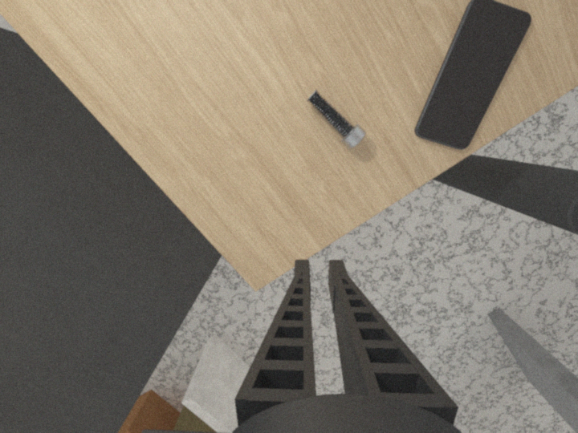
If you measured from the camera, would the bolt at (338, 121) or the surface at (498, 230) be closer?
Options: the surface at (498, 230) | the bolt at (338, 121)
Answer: the bolt at (338, 121)
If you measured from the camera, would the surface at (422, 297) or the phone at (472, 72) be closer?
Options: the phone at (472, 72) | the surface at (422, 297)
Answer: the phone at (472, 72)
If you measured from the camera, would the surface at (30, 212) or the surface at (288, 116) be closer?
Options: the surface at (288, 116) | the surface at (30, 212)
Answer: the surface at (288, 116)
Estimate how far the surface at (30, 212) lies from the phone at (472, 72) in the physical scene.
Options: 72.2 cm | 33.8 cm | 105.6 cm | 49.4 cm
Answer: 72.2 cm
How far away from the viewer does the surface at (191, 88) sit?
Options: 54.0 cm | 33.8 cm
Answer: 33.8 cm
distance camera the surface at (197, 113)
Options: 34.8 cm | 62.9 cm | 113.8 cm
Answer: 34.8 cm
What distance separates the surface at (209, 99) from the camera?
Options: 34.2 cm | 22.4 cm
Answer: 34.2 cm
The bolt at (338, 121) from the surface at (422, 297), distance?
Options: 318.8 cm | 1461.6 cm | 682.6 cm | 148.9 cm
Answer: 148.9 cm
